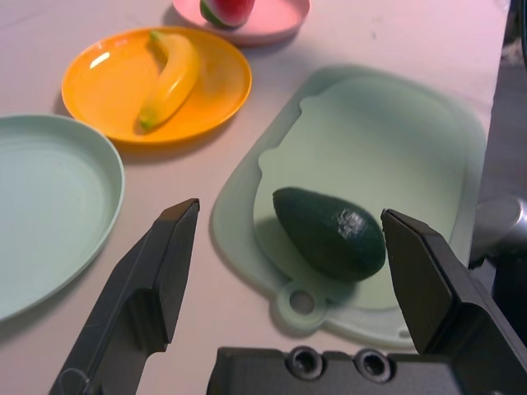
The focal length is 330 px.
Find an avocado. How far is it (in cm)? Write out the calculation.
Pixel: (338, 236)
Opposite edges: (314, 267), (339, 198)
Size in pixels = √((339 − 314)² + (267 − 198)²) = 73 px
Physical size ≈ 5.3 cm
Depth = focal length × physical size ÷ size in pixels = 330 × 5.3 ÷ 73 = 24.0 cm
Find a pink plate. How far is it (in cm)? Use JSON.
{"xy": [275, 20], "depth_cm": 46.8}
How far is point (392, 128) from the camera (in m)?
0.355
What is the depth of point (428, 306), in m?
0.090
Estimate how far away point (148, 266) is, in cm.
8.4
